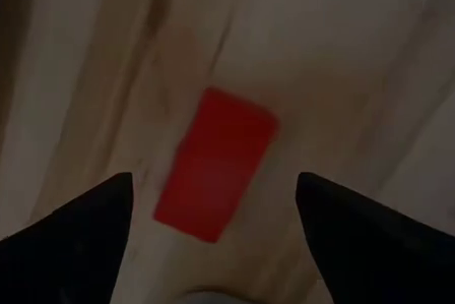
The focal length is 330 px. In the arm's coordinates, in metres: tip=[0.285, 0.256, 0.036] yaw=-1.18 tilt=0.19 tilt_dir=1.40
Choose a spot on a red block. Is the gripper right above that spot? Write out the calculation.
Red block: at (216, 162)
Spot straight below the gripper: (223, 166)
Offset right in the image ≈ -0.002 m
Offset up in the image ≈ 0.002 m
Image right, in the arm's axes = (cos(yaw), sin(yaw)) = (cos(-1.18), sin(-1.18)) = (0.381, -0.925)
Image up, in the arm's axes = (-sin(yaw), cos(yaw)) = (0.925, 0.381)
Move = offset right · image right + offset up · image up = -0.002 · (0.381, -0.925) + 0.002 · (0.925, 0.381) = (0.001, 0.003) m
Target = tip + move = (0.285, 0.256) + (0.001, 0.003) = (0.286, 0.259) m
Distance to move = √(0.001² + 0.003²) = 0.003 m
Lined up (within 0.02 m)? 0.003 < 0.02, so yes
